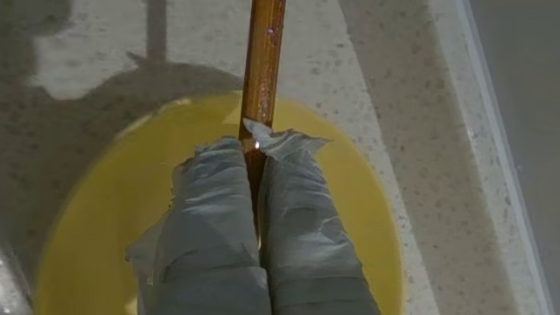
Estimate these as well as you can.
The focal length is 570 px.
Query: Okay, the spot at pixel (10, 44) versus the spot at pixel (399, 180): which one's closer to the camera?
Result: The spot at pixel (10, 44) is nearer the lens.
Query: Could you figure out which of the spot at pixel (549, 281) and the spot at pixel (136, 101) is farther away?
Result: The spot at pixel (549, 281) is farther.
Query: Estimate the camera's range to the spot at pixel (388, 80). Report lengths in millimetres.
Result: About 245 millimeters.
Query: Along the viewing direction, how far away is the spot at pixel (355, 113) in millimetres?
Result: 250 millimeters, roughly.
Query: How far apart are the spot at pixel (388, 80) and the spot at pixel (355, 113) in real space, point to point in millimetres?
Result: Somewhere around 19 millimeters.
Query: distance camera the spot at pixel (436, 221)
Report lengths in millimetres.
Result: Estimated at 259 millimeters.
